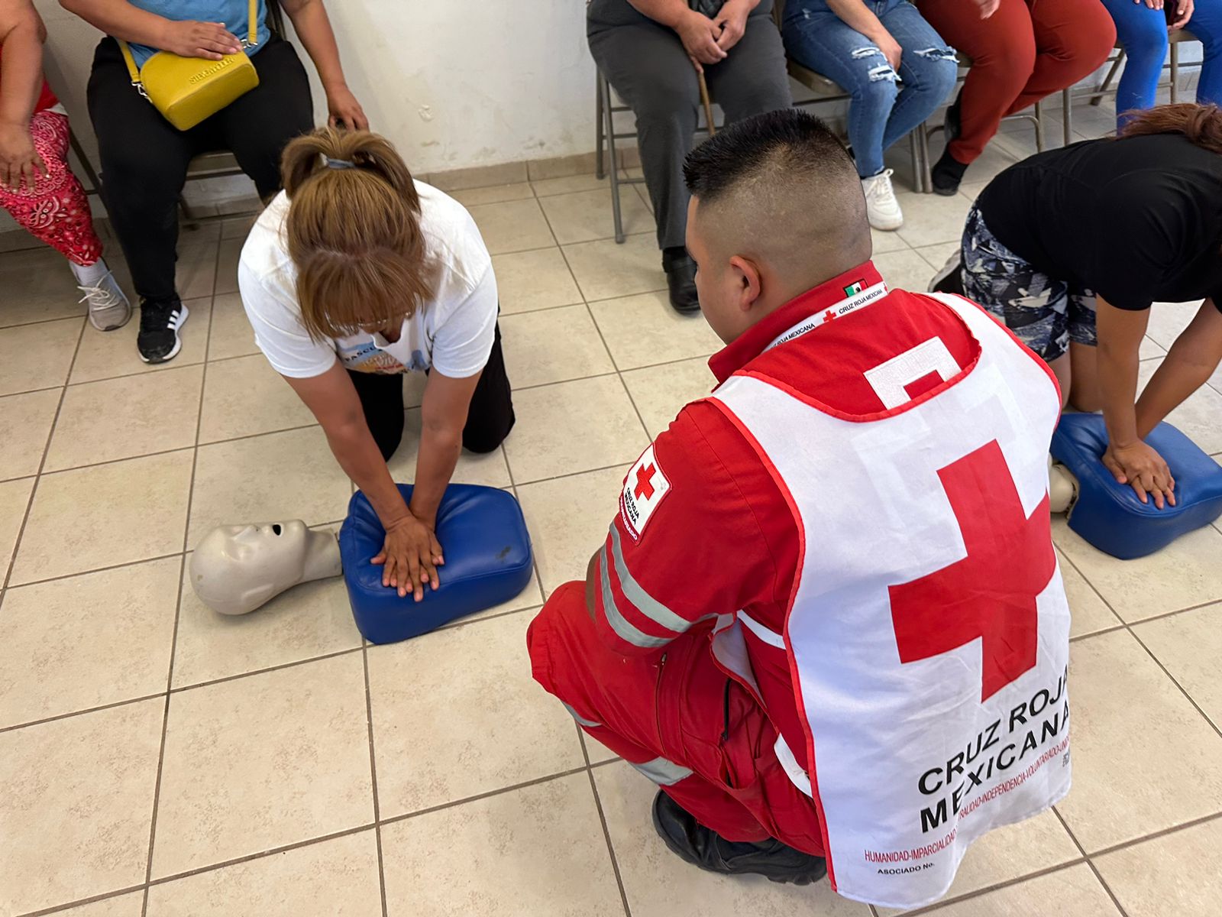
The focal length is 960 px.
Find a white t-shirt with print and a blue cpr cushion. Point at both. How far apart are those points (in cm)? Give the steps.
White t-shirt with print: at (421, 334), depth ≈ 168.5 cm
Blue cpr cushion: at (464, 570), depth ≈ 178.1 cm
Offset across the image ≈ 42.7 cm
Depth offset = 178.1 − 168.5 = 9.6 cm
Straight-line distance = √(offset across the image² + depth offset²) = √(42.7² + 9.6²) = 43.8 cm
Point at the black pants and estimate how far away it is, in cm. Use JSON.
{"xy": [169, 150], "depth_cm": 239.3}
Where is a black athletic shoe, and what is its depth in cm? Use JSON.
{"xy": [731, 851], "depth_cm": 147.3}
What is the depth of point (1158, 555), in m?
1.95
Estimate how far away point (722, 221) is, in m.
1.17
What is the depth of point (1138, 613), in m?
1.85
